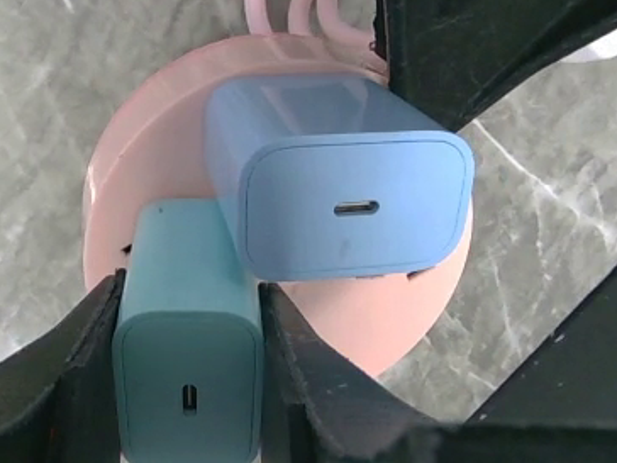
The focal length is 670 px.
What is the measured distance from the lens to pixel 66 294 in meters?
0.245

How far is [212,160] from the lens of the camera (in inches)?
5.56

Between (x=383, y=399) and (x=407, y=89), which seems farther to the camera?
(x=407, y=89)

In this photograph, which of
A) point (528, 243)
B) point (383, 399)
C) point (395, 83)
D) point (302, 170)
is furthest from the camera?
point (528, 243)

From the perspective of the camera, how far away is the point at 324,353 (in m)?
0.109

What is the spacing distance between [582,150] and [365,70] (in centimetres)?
19.6

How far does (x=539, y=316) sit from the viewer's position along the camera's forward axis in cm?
32.5

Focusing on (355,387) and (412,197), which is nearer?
(355,387)

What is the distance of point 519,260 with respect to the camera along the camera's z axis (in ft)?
1.032

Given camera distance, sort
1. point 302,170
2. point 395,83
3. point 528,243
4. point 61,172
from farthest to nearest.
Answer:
point 528,243
point 61,172
point 395,83
point 302,170

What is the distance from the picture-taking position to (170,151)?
153mm

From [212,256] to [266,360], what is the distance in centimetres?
2.7

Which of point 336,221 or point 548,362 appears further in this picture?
point 548,362

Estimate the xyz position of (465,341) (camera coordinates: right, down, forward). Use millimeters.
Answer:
(70, 50, 313)

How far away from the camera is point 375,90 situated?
13.8cm

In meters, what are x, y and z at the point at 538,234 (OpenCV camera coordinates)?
(0.103, 0.001, 0.316)

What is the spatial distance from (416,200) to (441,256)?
0.013 m

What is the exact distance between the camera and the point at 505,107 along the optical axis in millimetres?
296

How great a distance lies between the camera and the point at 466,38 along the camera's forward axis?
0.443 ft

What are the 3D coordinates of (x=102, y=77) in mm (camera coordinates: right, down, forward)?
(-75, -56, 234)

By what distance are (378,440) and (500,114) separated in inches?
11.04

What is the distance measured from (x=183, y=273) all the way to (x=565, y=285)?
0.815 ft
